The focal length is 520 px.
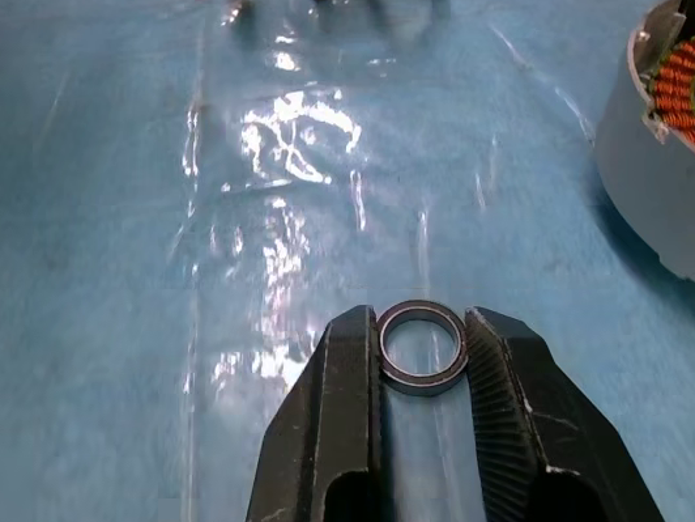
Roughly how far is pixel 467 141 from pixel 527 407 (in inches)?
3.94

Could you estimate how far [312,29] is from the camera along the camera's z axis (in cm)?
19.6

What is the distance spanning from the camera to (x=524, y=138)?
15.1 centimetres

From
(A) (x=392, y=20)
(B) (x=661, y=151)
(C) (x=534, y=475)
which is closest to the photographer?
(C) (x=534, y=475)

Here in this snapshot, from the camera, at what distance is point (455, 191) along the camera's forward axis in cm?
13.9

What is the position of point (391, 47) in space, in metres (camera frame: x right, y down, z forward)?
(0.016, -0.076, 0.185)

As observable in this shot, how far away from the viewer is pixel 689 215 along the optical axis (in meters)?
0.097

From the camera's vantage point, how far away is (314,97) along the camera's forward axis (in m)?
0.169

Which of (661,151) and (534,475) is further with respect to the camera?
(661,151)

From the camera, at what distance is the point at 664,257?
0.106 m

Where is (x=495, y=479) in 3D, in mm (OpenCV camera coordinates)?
(22, 33, 77)

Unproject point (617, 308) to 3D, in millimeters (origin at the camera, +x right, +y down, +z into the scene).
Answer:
(61, 11, 115)

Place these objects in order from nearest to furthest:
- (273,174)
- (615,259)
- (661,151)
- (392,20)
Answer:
(661,151) < (615,259) < (273,174) < (392,20)

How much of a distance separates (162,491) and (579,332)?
92mm

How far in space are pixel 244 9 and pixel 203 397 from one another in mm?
164

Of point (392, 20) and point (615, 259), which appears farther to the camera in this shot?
point (392, 20)

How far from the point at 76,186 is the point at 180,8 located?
103 mm

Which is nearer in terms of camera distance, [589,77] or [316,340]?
[316,340]

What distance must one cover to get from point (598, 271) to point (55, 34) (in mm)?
221

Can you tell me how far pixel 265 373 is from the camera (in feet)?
0.364

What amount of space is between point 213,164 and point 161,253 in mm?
33

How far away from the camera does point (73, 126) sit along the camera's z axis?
172 millimetres

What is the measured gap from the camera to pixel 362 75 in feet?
0.576
